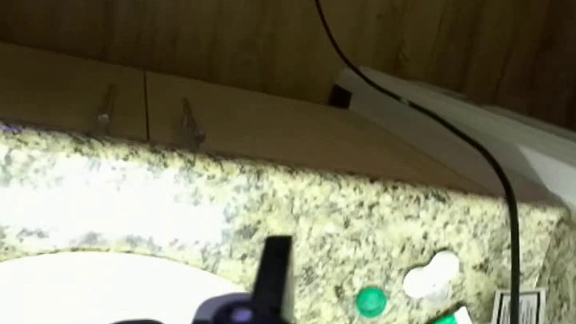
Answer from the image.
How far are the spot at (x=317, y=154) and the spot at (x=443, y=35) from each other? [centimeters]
About 96.1 cm.

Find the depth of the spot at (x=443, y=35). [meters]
Approximately 1.500 m.

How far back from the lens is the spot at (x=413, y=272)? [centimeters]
Maybe 62.0 cm.

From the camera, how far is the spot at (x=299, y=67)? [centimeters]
The spot at (x=299, y=67) sits about 143.7 cm away.

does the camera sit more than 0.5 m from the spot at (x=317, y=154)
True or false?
true

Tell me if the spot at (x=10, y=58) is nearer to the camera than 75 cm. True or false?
false

